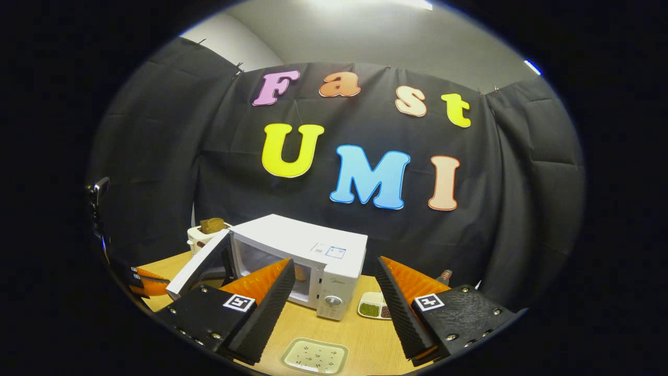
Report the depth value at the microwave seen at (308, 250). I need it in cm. 41.1 centimetres.
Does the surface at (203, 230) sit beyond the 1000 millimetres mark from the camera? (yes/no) No.
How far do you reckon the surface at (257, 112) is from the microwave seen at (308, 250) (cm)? 91.7 centimetres.
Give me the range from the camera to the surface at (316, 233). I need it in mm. 551 millimetres.
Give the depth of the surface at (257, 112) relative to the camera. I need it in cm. 82.3 centimetres.
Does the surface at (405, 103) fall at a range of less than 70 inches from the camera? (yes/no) Yes.
